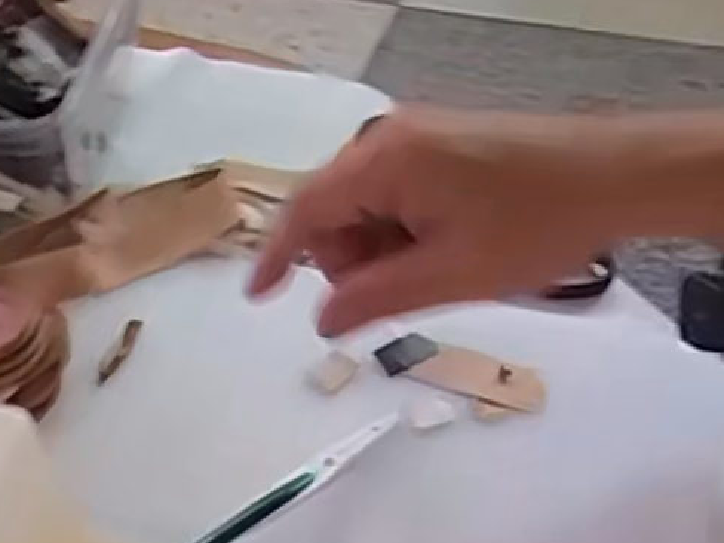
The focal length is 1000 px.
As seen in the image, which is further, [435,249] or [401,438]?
[401,438]

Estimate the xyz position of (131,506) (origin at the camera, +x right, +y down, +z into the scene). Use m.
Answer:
(-0.140, 0.143, 0.597)

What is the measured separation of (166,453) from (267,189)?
0.17 m

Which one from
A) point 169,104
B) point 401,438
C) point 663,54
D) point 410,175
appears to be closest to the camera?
point 410,175

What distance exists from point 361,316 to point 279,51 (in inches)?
74.21

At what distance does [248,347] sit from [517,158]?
249 millimetres

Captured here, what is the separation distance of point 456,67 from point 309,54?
0.42 m

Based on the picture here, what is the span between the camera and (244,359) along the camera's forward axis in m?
0.58

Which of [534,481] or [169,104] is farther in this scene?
[169,104]

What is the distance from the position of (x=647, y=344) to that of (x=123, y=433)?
0.30 m

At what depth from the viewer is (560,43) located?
1959 millimetres

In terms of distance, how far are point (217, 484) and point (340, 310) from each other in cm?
27.0

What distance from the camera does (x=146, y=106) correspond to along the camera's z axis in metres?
0.72

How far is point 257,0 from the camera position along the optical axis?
2122 millimetres

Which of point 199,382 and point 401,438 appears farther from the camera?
point 199,382

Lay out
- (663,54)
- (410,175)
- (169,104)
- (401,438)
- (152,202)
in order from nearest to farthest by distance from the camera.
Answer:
(410,175)
(401,438)
(152,202)
(169,104)
(663,54)

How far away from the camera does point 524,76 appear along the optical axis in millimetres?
1889

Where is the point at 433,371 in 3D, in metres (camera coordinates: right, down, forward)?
(0.034, 0.049, 0.506)

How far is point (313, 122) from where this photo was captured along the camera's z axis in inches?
29.26

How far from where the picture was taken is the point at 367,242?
0.40 meters

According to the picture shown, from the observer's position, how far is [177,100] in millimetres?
727

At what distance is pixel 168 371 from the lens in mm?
573

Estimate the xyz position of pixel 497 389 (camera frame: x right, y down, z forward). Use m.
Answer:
(0.064, 0.057, 0.500)
